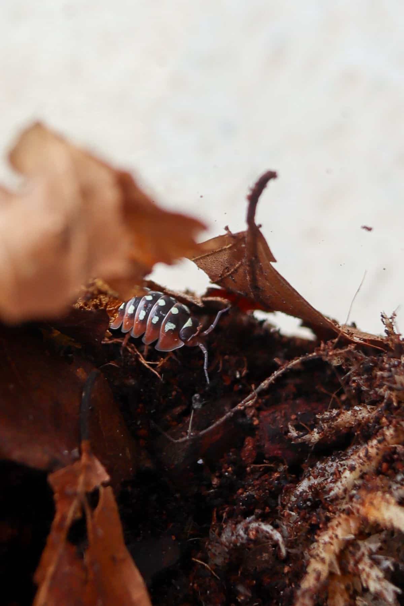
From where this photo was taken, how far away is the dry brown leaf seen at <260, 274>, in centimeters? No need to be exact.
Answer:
About 11 cm.
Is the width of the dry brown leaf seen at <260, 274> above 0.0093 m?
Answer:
Yes.
